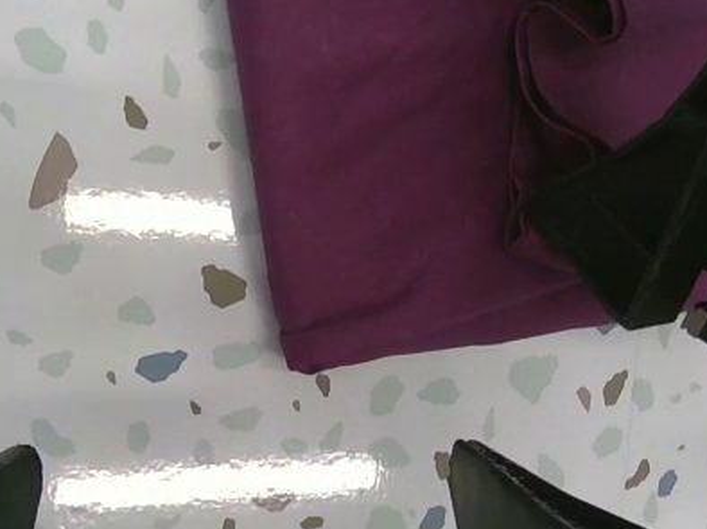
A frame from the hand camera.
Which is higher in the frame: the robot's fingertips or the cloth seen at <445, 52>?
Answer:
The cloth seen at <445, 52>
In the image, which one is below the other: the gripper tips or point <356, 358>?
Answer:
The gripper tips
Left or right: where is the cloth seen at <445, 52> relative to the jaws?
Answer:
Right
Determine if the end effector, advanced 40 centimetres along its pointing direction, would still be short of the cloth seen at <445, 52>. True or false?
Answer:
False
